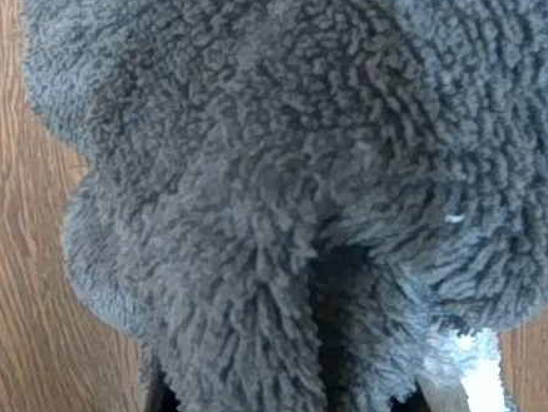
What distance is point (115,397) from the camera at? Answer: It's 50.6 cm away.
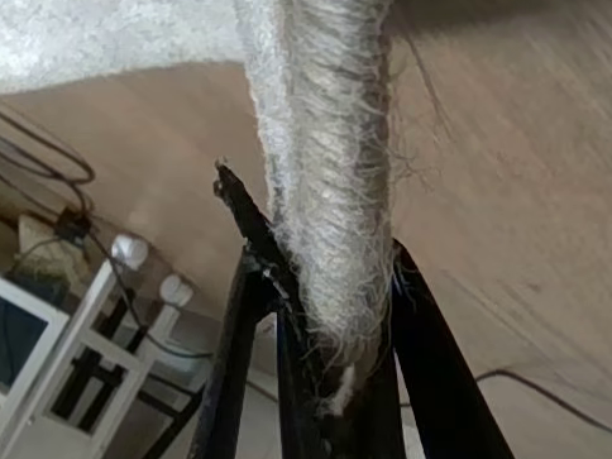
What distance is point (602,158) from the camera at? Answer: It's 44.4 cm away.
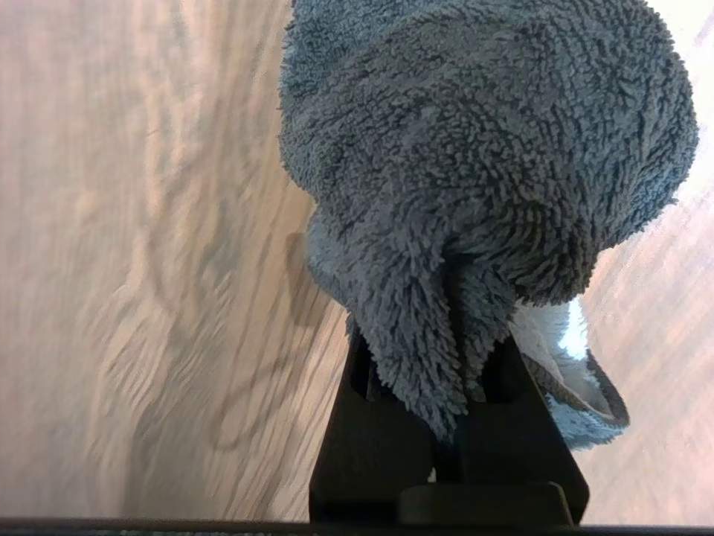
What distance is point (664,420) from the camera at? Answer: It's 26.1 cm away.
